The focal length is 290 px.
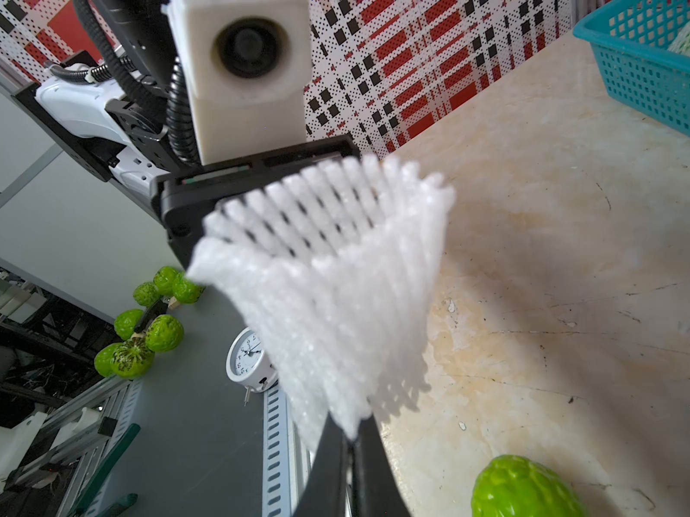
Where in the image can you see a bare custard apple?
[525, 487]

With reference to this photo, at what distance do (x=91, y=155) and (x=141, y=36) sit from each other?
308mm

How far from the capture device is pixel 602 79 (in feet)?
1.39

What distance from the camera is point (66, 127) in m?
0.33

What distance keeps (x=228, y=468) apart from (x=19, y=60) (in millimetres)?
725

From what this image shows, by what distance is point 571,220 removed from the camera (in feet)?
1.17

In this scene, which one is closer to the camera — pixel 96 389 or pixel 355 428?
pixel 355 428

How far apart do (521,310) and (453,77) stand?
565 millimetres

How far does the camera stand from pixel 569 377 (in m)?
0.27

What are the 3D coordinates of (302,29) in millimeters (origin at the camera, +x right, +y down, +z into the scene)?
(-12, -59, 79)

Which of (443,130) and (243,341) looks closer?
(243,341)

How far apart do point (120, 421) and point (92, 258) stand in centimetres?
42.1

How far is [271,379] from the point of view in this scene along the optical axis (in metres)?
0.43

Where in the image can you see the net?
(328, 296)

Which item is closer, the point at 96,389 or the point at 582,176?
the point at 582,176

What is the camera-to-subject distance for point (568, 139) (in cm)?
43.0

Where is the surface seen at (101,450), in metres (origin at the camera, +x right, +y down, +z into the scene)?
(-0.475, 0.349, 0.563)

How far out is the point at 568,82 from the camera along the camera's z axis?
0.51 metres

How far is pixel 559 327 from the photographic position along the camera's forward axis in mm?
295
